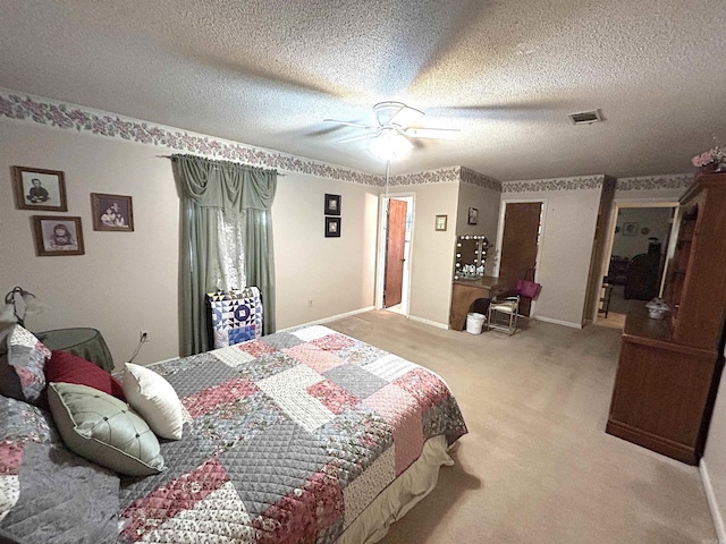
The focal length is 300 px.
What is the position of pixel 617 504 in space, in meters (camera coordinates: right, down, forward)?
(1.42, 1.30, 1.67)

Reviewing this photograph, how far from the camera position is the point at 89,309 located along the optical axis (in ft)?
8.58

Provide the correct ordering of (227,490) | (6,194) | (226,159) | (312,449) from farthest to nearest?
(226,159) > (6,194) > (312,449) > (227,490)

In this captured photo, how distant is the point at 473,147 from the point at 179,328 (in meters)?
3.68

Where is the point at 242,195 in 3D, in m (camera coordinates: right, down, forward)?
(-1.35, -0.86, 3.33)

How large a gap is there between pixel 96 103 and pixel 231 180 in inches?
45.7

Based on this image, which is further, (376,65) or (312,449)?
(376,65)

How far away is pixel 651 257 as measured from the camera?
6.50m

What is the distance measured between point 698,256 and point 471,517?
85.9 inches

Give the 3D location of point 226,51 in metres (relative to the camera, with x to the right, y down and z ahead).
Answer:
(-0.71, -1.15, 1.56)

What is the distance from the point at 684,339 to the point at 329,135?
3.22 m

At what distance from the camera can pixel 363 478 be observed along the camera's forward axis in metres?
1.31

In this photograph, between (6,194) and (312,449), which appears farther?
(6,194)

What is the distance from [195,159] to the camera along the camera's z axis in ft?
9.71

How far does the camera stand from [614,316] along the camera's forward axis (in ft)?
17.8

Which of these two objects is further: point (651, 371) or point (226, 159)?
point (226, 159)

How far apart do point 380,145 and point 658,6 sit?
4.76ft

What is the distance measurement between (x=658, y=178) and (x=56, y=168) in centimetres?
686

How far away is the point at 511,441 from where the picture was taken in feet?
7.07

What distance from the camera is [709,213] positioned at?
191 cm

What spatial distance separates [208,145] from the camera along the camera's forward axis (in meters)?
3.11

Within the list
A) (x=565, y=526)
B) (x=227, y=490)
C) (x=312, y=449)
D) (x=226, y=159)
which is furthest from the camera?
(x=226, y=159)

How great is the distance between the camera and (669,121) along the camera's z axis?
2.25 m
